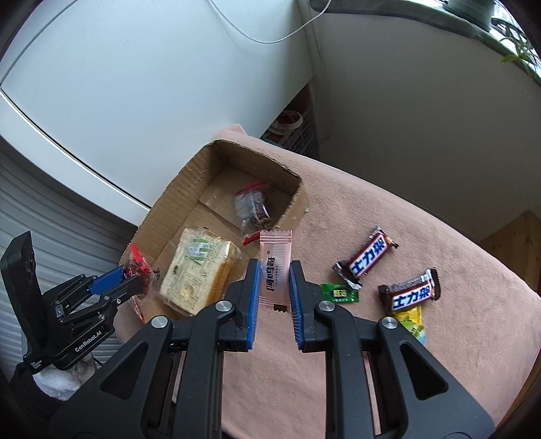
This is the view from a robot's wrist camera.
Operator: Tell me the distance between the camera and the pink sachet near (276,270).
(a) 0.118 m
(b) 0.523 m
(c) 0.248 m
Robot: a
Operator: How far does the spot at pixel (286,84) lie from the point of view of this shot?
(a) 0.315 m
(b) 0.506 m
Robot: b
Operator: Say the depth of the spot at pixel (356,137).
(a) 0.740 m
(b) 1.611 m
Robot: a
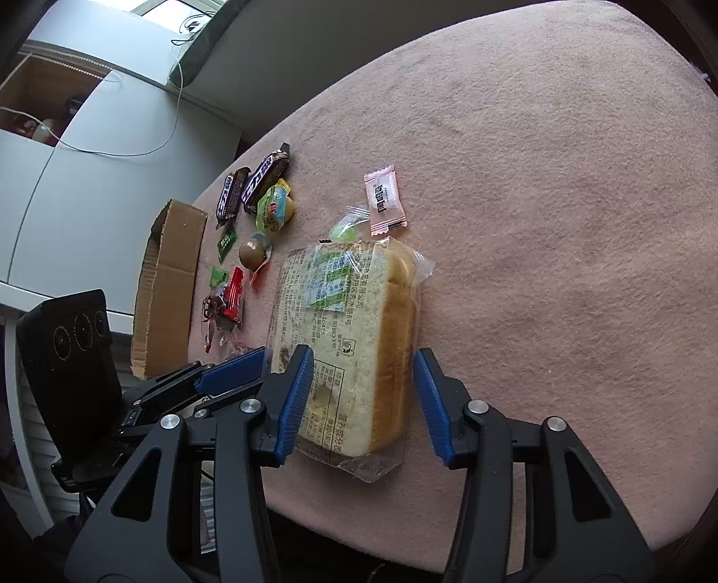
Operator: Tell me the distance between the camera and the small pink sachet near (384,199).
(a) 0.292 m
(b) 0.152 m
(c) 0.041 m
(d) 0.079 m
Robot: b
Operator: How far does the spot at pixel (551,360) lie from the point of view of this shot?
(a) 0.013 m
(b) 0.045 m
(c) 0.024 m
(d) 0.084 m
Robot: d
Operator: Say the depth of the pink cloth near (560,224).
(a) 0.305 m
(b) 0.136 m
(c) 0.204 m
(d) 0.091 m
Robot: d
